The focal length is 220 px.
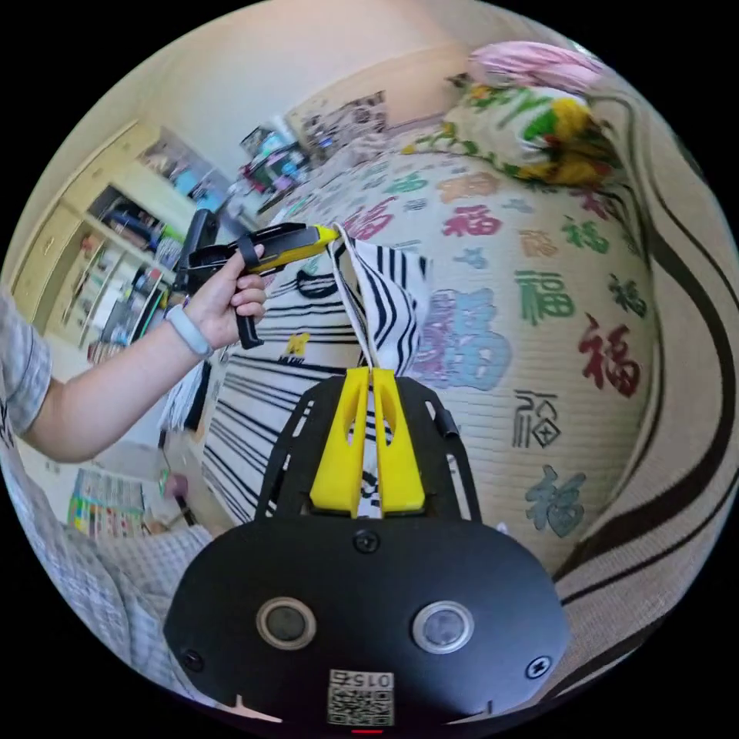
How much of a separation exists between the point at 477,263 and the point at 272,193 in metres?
2.515

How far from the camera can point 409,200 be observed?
1.821ft

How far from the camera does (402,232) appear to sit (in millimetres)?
502

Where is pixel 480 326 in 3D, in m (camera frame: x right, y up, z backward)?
(0.184, 0.084, -0.332)

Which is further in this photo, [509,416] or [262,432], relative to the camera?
[262,432]

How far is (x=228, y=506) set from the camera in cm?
46.6

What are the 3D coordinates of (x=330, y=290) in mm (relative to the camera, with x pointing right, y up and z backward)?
(-106, 224, -537)

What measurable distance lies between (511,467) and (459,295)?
0.994 ft

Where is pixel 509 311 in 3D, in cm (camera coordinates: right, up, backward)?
(23.8, 11.1, -31.8)

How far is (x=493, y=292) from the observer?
1.121ft

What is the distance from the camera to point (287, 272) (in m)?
0.710

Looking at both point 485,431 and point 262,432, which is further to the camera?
point 262,432

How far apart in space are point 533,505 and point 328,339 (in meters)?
0.486

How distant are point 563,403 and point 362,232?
0.664 meters

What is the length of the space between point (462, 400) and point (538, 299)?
23.4cm

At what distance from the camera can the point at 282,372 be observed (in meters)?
0.512

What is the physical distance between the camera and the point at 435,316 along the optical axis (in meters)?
0.373

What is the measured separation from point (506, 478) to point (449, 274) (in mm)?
377

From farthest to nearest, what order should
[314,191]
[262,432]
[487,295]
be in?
[314,191] → [262,432] → [487,295]

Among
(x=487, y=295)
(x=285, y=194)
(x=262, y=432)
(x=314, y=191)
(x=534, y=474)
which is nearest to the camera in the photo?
(x=534, y=474)

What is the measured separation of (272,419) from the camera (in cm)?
47.4

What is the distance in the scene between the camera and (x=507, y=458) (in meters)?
0.254

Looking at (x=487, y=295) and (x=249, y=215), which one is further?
(x=249, y=215)
